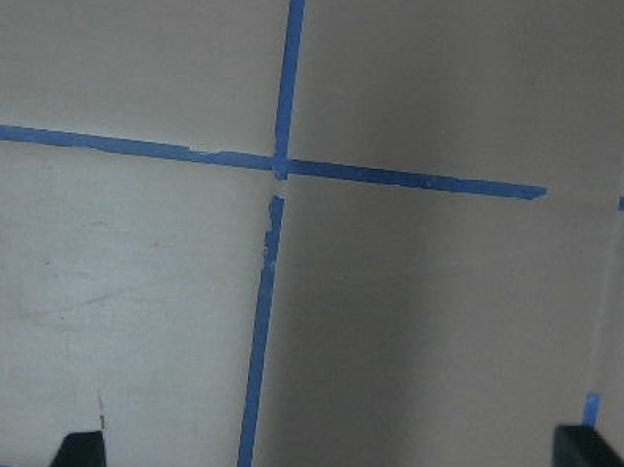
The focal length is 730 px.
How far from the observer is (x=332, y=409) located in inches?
20.85

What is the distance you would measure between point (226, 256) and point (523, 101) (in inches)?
9.06

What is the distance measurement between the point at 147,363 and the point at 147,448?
62 mm

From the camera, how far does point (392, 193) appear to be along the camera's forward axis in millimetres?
508

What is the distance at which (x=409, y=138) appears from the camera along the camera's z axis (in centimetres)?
50.3

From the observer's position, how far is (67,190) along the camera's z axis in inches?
19.33

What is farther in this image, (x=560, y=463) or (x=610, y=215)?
(x=610, y=215)

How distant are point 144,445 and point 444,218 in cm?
26.5

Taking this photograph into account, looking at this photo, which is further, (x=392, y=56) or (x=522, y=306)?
(x=522, y=306)

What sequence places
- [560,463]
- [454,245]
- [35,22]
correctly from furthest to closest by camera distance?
[454,245]
[35,22]
[560,463]

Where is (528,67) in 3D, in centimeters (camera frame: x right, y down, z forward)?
(14.8, -11.4, 50.1)

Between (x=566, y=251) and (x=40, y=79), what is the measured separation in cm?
38.1

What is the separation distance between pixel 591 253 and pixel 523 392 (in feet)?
0.359

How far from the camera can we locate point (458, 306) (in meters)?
0.524

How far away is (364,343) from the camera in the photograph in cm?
52.4

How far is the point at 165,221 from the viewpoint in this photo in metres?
0.500

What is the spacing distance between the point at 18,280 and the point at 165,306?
103 millimetres

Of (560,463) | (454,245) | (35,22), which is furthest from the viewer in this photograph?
(454,245)

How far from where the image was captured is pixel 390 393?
53.1 cm

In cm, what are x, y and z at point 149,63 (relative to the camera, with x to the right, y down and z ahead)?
(-11.0, -11.5, 48.2)

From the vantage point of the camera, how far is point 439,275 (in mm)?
520

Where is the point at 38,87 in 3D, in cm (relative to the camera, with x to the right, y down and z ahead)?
(-18.4, -9.8, 47.9)

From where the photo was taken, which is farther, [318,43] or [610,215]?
[610,215]
